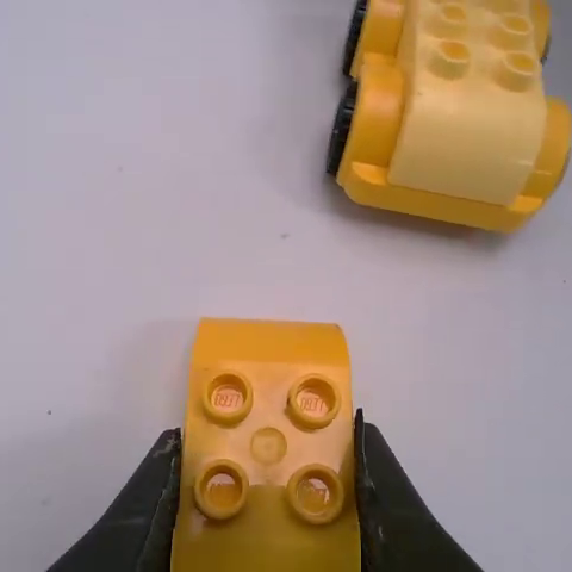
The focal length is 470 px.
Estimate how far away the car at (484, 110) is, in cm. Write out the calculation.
True size ≈ 5.7 cm
Endpoints: (348, 88), (570, 124)
Apparent size = √((570 - 348)² + (124 - 88)²) = 225 px
Depth = focal length · true size / apparent size = 470 · 5.7 / 225 = 11.9 cm
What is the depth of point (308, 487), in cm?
8.3
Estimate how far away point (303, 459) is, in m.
0.085
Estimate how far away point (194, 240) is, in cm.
13.2
